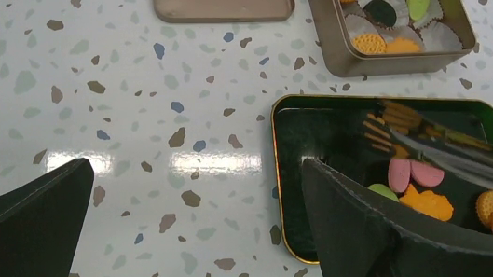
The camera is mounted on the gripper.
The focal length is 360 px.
Input: If someone slid the orange cookie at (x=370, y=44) farther out on the gripper's same side, would it move left or right as seen by the camera?
Output: right
Input: If the gripper must move toward the orange cookie, should it shift left or right in this view?
Output: right
